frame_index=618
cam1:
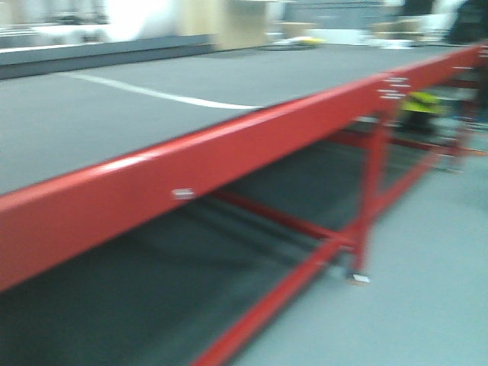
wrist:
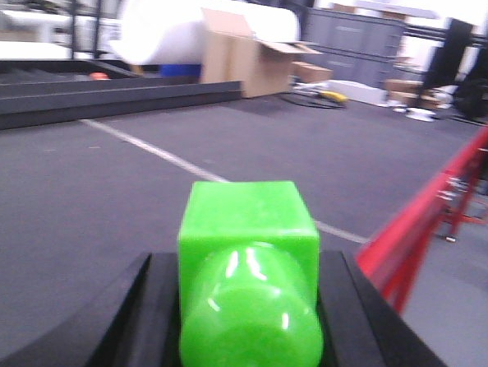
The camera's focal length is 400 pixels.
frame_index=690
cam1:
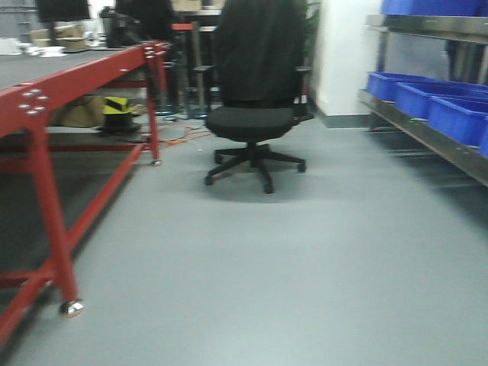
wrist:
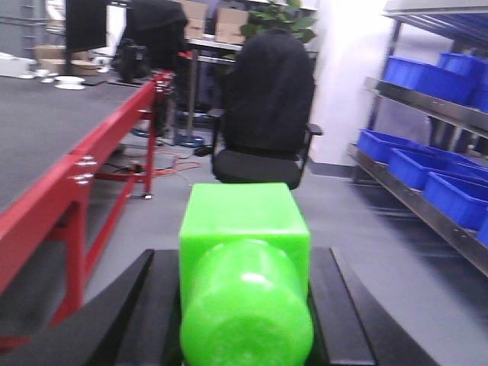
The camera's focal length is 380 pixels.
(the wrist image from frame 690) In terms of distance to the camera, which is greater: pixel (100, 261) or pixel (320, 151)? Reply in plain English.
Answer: Of the two, pixel (100, 261) and pixel (320, 151), the farther is pixel (320, 151).
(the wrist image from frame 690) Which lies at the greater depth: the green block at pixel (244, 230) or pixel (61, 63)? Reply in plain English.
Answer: Between the green block at pixel (244, 230) and pixel (61, 63), the greater distance from the camera belongs to pixel (61, 63).
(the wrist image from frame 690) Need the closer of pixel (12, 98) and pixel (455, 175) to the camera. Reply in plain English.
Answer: Of pixel (12, 98) and pixel (455, 175), the shallower in depth is pixel (12, 98).
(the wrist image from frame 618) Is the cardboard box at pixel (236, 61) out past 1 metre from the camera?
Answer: Yes.
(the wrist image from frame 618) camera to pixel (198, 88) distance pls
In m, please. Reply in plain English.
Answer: The camera sees pixel (198, 88) at a depth of 1.48 metres.
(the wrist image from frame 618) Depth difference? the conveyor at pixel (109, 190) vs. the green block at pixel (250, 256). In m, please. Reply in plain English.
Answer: The conveyor at pixel (109, 190) is more remote from the camera than the green block at pixel (250, 256) by 0.72 metres.
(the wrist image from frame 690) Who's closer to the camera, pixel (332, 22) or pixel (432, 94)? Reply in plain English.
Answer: Between pixel (332, 22) and pixel (432, 94), the one more in the foreground is pixel (432, 94).
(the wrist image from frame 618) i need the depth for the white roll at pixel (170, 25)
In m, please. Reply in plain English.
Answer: The distance from the camera to the white roll at pixel (170, 25) is 1.69 metres.
